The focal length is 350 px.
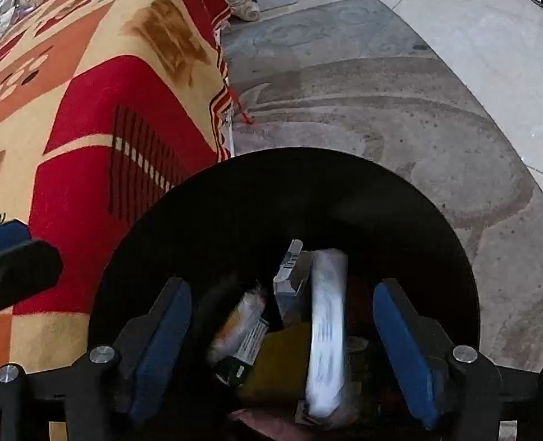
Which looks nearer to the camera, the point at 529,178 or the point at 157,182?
the point at 157,182

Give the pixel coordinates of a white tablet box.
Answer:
(326, 338)

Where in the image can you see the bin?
(274, 164)

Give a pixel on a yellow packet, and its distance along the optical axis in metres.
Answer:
(280, 355), 0.282 metres

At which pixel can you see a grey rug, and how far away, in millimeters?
[387, 113], 810 millimeters

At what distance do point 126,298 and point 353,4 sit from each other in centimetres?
136.4

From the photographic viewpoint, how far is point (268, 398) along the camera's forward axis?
276 mm

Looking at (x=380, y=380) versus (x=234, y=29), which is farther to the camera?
(x=234, y=29)

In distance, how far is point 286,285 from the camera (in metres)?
0.259

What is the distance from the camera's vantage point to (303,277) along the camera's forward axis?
264mm

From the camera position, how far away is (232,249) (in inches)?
10.39

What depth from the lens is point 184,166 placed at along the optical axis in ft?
1.131

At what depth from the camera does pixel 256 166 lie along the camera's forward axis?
8.22 inches

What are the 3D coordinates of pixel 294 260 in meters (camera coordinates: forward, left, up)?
(0.263, -0.017, -0.031)

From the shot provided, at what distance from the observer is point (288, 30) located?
1.122 meters

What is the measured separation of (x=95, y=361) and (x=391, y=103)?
0.896m

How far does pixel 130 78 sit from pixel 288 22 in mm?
1073

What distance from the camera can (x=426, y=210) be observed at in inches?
6.33

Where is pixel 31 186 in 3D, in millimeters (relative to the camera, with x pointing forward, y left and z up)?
(234, 197, 24)

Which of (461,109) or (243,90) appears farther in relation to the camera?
(243,90)

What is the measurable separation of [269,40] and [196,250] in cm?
108.9
